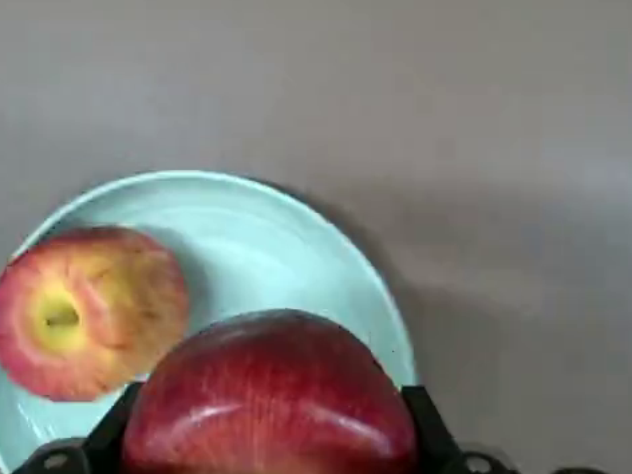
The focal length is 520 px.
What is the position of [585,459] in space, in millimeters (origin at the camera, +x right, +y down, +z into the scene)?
(130, 107, 251)

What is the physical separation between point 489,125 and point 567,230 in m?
0.06

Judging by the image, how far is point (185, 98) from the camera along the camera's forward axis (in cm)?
24.3

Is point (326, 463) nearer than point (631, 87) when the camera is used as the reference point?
Yes

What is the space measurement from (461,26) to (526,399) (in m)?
0.18

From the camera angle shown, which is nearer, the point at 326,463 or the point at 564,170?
the point at 326,463

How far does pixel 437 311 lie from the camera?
0.25m

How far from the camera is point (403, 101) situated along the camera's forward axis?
23.7cm

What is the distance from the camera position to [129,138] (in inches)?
9.70

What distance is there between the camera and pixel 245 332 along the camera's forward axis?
0.13m

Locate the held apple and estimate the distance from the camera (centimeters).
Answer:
(268, 417), 11.0 centimeters

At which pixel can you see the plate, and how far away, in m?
[268, 251], 0.239 m

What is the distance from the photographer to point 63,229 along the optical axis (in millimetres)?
231

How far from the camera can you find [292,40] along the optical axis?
0.24 metres

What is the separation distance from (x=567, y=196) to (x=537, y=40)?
7.1cm

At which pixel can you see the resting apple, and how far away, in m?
[86,311], 0.195 m

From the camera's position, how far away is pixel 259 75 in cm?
23.9

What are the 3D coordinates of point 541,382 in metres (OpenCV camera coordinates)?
(0.107, 0.069, 0.248)

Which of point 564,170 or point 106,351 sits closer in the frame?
point 106,351

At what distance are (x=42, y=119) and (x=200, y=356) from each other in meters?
0.18
